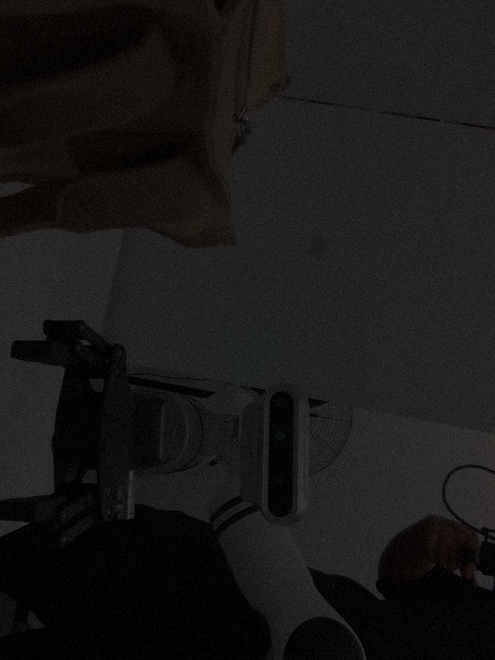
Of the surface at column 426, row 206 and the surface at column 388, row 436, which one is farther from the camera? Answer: the surface at column 388, row 436
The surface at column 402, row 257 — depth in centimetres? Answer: ~83.2 cm
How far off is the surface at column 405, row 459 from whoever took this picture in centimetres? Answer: ~227.3 cm
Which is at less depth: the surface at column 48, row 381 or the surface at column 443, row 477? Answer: the surface at column 48, row 381
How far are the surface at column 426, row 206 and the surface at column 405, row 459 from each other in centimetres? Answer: ~160.8 cm
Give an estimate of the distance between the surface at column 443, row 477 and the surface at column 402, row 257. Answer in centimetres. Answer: ~164.7 cm
